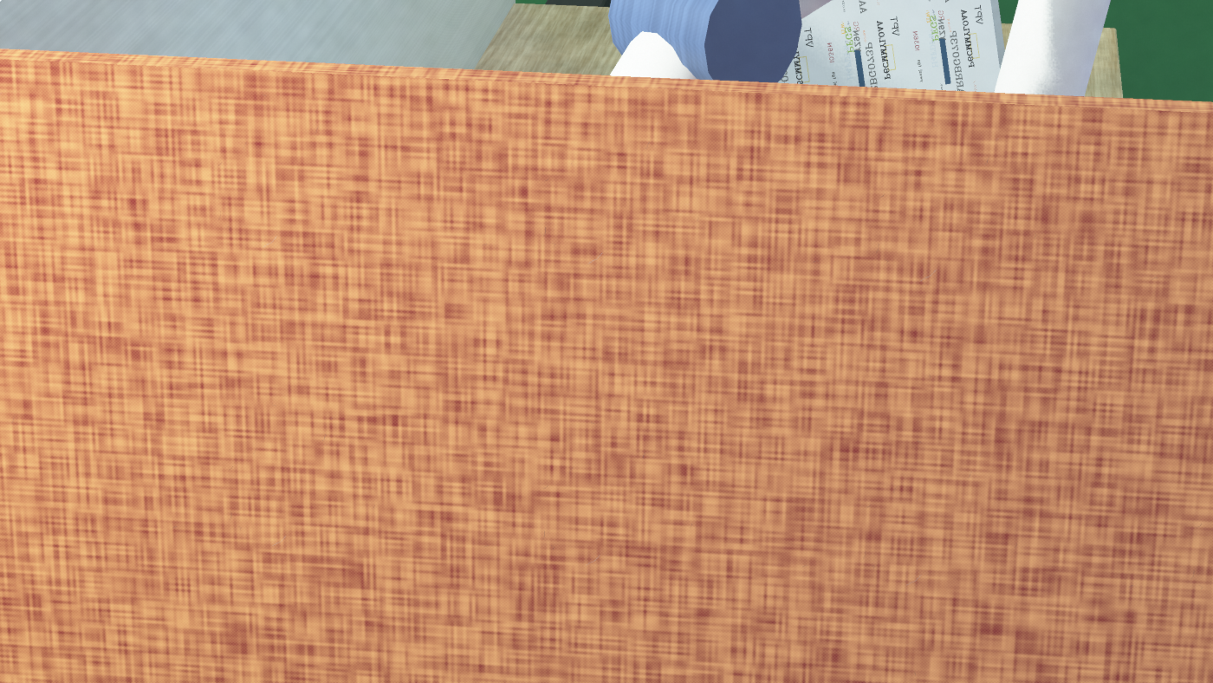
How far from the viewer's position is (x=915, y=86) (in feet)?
9.753

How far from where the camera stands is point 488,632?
1745mm

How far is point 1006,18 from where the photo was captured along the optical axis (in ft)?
17.254

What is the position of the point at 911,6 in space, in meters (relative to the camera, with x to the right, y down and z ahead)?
(0.291, -0.320, 2.971)

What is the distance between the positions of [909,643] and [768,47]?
15.49 inches

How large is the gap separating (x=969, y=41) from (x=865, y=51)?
0.385 ft

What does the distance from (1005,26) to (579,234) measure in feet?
6.513

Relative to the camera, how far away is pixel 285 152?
165.9 centimetres

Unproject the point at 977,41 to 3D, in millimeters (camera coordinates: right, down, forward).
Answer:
(358, -290, 3004)

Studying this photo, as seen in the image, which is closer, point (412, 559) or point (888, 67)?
point (412, 559)

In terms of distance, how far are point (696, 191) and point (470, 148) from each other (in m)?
0.122

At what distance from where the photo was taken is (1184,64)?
513.6cm

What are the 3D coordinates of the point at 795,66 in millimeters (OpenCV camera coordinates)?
(177, -258, 2915)

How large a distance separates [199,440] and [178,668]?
0.470 feet

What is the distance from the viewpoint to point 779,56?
1900mm

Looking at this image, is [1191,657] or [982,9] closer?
[1191,657]

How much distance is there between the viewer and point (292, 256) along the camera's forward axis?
66.14 inches

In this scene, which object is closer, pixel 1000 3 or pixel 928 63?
pixel 928 63

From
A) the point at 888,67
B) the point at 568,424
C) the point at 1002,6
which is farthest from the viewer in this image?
the point at 1002,6

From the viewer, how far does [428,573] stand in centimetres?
173.7

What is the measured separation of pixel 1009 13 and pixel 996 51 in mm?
2276

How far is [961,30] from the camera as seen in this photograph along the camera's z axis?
2996mm

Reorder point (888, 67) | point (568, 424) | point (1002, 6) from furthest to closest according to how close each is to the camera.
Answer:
point (1002, 6), point (888, 67), point (568, 424)
